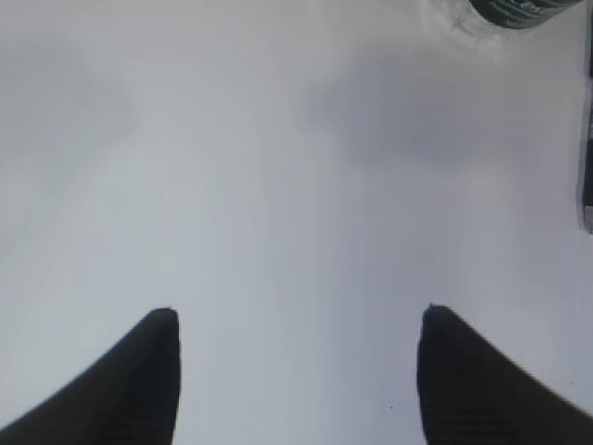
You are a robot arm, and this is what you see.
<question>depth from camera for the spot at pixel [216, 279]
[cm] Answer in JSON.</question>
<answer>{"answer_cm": 30.3}</answer>
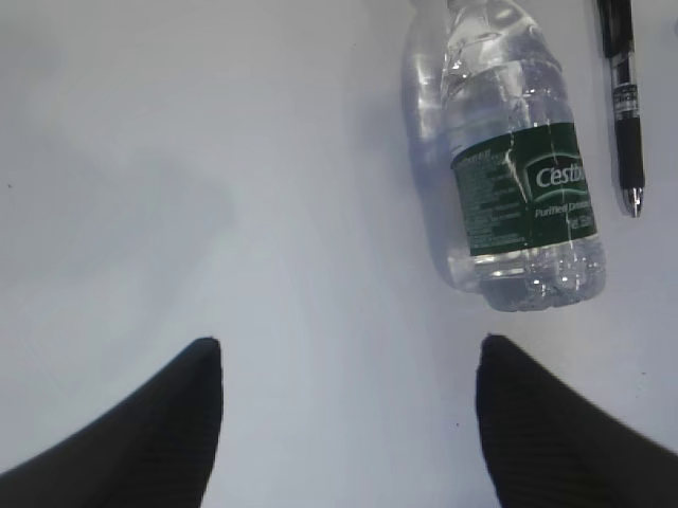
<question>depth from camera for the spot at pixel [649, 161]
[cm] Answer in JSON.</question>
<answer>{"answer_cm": 29.5}</answer>
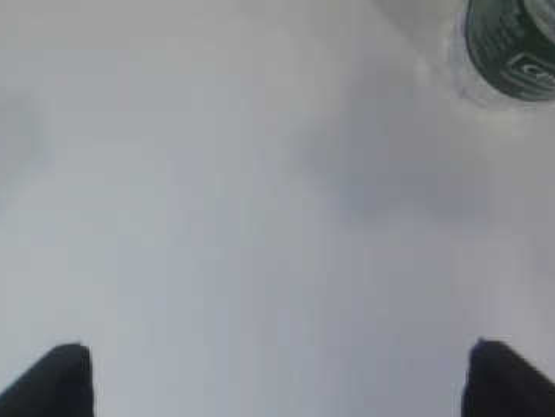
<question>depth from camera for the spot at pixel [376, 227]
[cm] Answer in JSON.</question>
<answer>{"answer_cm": 33.8}</answer>
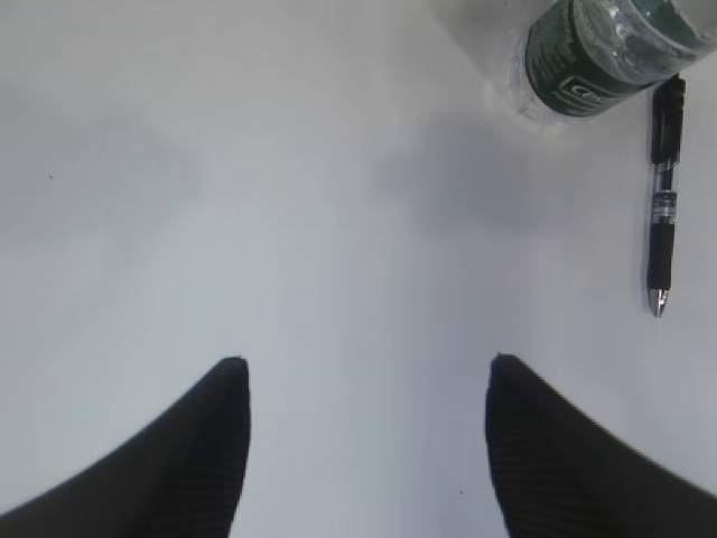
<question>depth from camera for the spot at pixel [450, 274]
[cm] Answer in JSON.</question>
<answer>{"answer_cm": 31.6}</answer>
